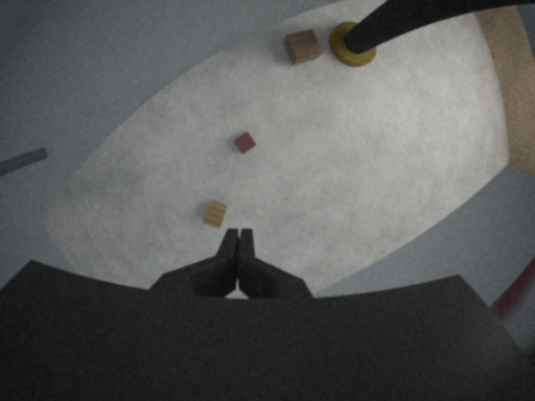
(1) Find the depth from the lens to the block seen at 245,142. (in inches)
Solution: 13.9 in
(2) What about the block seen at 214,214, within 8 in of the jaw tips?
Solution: no
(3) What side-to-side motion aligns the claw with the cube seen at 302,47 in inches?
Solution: 2.9 in right
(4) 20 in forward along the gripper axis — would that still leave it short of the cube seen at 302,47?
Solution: no
